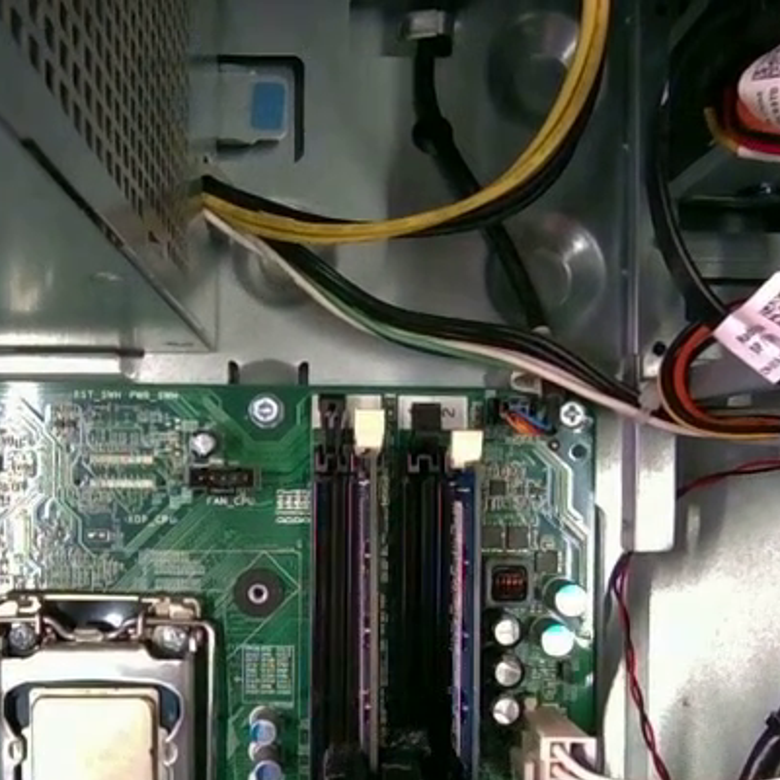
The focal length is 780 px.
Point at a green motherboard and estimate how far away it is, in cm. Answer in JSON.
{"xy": [20, 619], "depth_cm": 18.3}
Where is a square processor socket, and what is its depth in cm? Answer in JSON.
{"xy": [94, 736], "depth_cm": 18.0}
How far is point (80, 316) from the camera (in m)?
0.152
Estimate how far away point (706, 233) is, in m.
0.191
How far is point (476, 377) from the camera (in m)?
0.190
